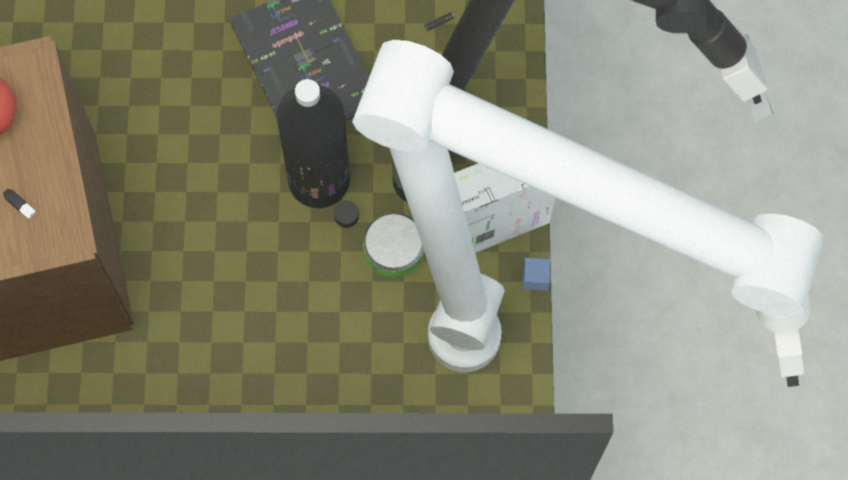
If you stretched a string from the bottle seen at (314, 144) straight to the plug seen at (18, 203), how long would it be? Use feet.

1.2 ft.

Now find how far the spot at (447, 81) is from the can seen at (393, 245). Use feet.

2.4 ft.

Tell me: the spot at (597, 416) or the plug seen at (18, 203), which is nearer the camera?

The spot at (597, 416).

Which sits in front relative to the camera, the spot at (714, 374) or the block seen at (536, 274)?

The block seen at (536, 274).

